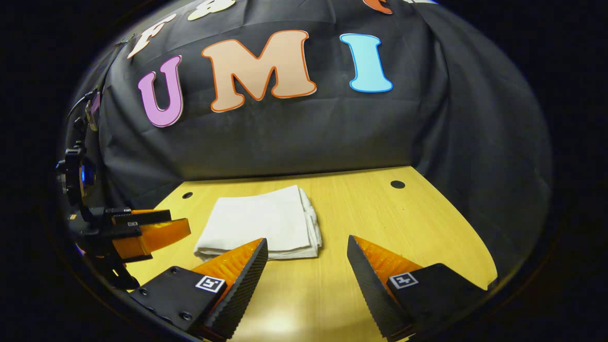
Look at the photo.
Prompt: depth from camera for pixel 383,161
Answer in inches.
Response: 25.2 inches

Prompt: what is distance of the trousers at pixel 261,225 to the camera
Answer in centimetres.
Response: 39.6 centimetres

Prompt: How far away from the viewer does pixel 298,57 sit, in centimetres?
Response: 43.4 centimetres

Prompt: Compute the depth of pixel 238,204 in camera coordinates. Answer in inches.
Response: 19.2 inches

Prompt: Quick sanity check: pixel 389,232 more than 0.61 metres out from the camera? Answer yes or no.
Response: No

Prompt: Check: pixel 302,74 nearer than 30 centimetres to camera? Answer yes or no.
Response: No

